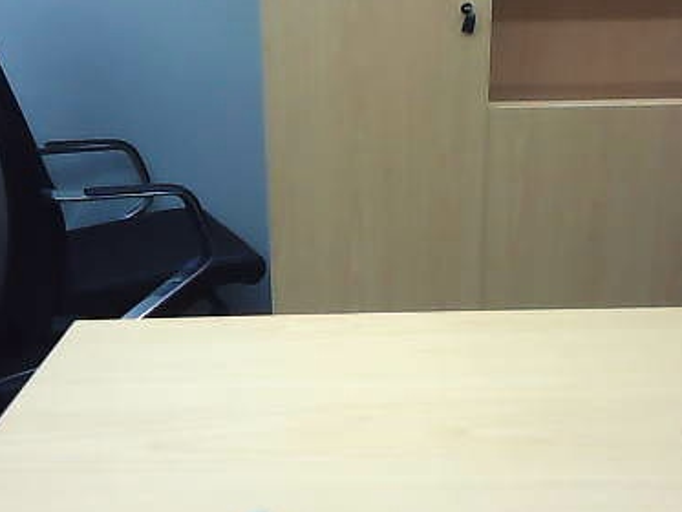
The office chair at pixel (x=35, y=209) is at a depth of 1.746 meters.
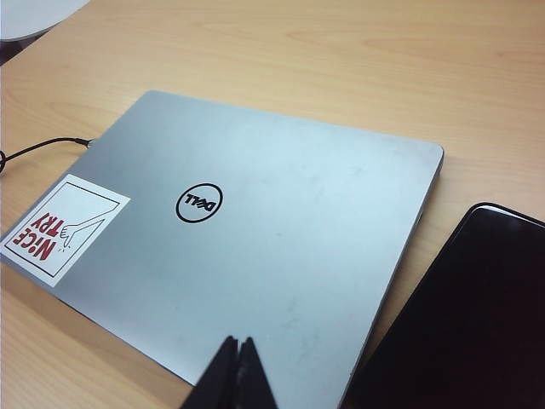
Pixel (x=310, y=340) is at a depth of 0.228 meters.
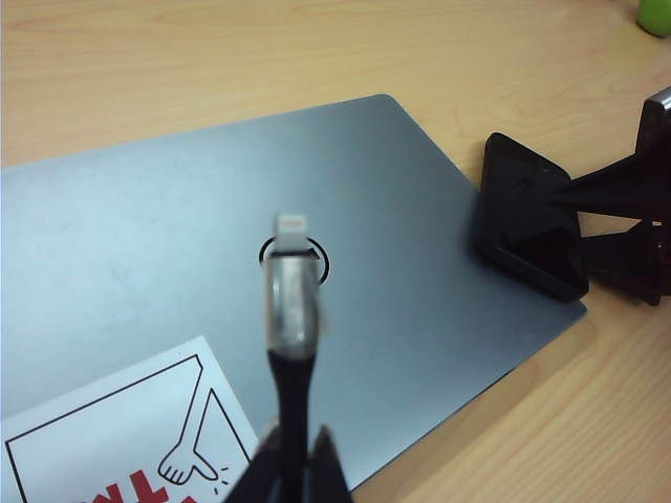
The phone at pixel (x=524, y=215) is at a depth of 0.334 meters.
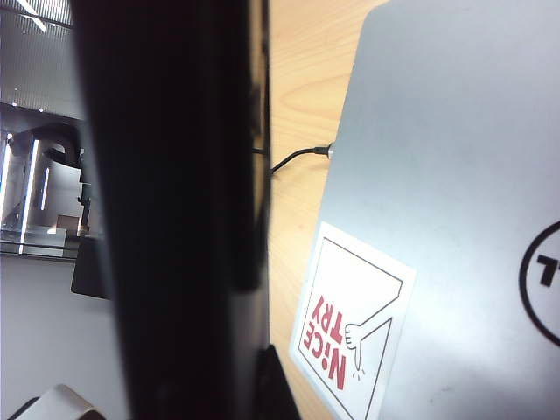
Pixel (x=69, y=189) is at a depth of 4.265 meters.
